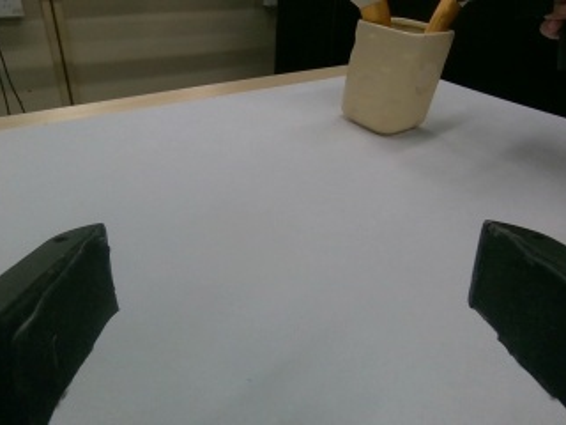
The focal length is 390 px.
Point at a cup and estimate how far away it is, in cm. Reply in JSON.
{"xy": [395, 75], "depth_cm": 39.3}
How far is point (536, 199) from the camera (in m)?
0.346
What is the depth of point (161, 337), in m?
0.200
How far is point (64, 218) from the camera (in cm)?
27.2
